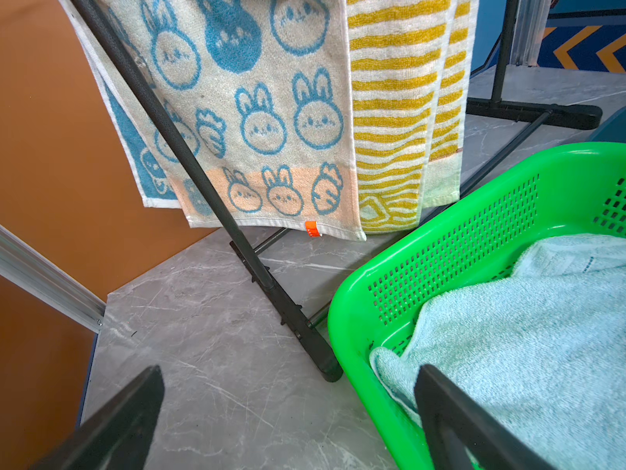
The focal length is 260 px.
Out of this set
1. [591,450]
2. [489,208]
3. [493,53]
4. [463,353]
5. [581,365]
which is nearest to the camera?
[591,450]

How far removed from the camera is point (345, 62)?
20.9 centimetres

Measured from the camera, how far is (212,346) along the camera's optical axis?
0.397 m

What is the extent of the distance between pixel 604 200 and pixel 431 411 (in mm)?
392

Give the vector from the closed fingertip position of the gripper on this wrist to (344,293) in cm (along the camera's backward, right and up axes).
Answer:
(-18.6, 3.9, -0.9)

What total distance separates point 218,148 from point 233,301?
257 millimetres

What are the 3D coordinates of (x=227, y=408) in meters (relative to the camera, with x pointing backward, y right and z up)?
(-0.331, -0.110, -0.207)

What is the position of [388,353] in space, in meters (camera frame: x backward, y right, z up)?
(-0.275, 0.075, -0.112)

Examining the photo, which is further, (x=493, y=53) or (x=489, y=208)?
(x=493, y=53)

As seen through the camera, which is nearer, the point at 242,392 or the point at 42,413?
the point at 242,392

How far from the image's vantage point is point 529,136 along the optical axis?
510 mm

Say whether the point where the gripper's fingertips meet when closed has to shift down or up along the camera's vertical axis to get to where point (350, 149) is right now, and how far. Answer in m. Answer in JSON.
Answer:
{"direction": "up", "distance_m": 0.126}

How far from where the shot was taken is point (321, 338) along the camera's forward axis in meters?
0.336

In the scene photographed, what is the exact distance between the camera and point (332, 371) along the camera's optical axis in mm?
311

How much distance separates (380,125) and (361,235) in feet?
0.375

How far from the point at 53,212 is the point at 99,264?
0.128 metres

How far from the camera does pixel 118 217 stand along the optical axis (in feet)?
1.603

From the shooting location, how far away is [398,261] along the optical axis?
0.301 meters

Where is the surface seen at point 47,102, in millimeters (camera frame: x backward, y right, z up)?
(-362, -401, 188)

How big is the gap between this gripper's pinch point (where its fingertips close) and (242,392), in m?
0.296

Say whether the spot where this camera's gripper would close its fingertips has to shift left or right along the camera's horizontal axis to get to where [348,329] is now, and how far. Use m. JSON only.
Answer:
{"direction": "right", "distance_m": 0.042}

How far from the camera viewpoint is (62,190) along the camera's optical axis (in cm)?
42.5

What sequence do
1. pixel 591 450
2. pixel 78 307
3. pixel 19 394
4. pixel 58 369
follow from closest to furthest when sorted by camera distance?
pixel 591 450 → pixel 19 394 → pixel 58 369 → pixel 78 307

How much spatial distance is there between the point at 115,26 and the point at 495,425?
33.2 cm

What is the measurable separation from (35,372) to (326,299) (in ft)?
1.549

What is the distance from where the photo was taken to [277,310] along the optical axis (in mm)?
389
